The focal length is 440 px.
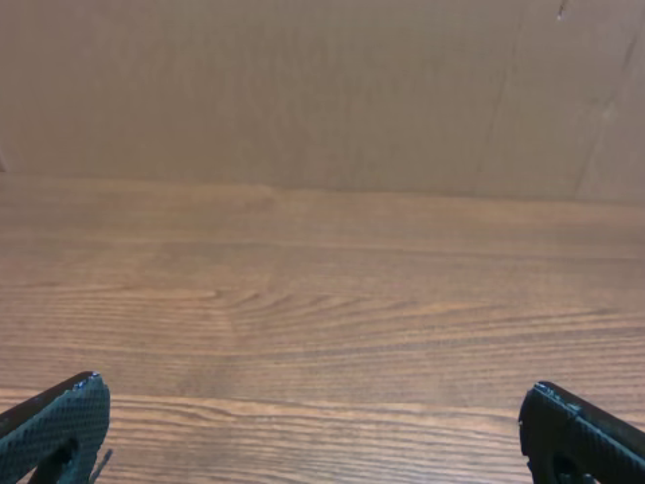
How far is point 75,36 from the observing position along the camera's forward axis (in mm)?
508

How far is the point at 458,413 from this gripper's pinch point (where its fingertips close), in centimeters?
23.6

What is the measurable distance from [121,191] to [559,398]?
0.586m

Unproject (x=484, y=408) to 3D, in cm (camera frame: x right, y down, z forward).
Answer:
(11.1, 11.4, 30.0)

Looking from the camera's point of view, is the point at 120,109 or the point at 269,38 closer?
the point at 269,38

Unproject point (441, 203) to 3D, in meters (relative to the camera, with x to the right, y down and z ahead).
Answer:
(0.160, -0.052, 0.590)

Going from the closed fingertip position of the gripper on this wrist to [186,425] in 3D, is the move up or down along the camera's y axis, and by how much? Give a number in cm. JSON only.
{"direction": "down", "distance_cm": 8.3}

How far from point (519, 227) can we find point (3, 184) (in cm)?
66.8

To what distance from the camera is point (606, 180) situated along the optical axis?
60.6 cm

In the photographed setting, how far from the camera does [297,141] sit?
575 mm

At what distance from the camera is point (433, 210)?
571mm

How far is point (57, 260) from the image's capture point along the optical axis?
0.427 m

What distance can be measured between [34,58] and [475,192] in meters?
0.592

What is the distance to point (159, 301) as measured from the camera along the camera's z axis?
38.0 cm

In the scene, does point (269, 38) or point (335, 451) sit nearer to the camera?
point (335, 451)

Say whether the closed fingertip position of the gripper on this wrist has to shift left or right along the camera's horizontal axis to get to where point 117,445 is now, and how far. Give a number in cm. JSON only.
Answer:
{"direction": "left", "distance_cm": 12.2}

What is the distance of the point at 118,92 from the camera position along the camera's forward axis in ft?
1.778

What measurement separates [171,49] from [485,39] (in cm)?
37.1

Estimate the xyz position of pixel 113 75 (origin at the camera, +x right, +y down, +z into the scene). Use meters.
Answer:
(-0.257, -0.204, 0.531)

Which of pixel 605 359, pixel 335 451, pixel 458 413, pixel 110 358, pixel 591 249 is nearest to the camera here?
pixel 335 451

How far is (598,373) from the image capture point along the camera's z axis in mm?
334

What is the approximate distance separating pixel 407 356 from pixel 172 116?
42.2 centimetres

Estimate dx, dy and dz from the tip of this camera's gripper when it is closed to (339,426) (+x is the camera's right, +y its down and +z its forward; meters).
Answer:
(0.013, 0.085, 0.185)

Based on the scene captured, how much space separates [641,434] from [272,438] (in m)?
0.237

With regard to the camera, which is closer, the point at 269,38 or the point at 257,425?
the point at 257,425

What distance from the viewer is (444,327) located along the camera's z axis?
1.220ft

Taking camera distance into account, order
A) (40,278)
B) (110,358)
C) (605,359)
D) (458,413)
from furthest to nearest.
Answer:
(40,278) → (605,359) → (110,358) → (458,413)
